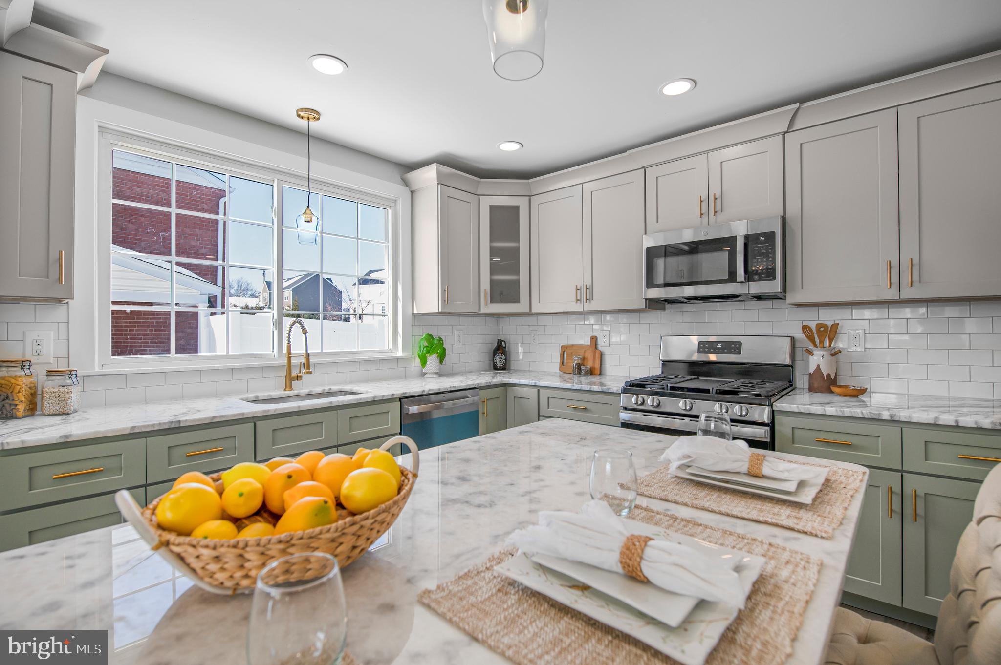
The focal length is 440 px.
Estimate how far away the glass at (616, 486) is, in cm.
82.0
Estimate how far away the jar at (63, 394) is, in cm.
180.7
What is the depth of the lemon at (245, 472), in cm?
68.0
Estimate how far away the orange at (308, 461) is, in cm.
76.0
